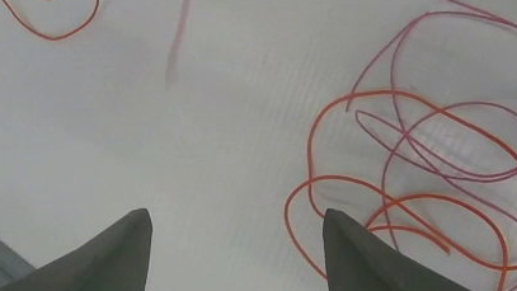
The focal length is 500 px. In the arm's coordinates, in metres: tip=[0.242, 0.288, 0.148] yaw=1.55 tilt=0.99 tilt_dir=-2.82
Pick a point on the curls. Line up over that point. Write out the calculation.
Curls: at (426, 164)
Spot straight below the gripper: (351, 208)
Error right in the image: about 0.039 m
Error up in the image: about 0.023 m
Image right, in the arm's axes = (cos(yaw), sin(yaw)) = (cos(1.55), sin(1.55)) = (0.021, 1.000)
Image up, in the arm's axes = (-sin(yaw), cos(yaw)) = (-1.000, 0.021)
Move = error right * image right + error up * image up = 0.039 * (0.021, 1.000) + 0.023 * (-1.000, 0.021) = (-0.022, 0.039) m
Target = tip + move = (0.242, 0.288) + (-0.022, 0.039) = (0.220, 0.327) m
Distance to move = sqrt((-0.022)^2 + 0.039^2) = 0.045 m
Already lined up (within 0.02 m)? 0.045 >= 0.02, so no
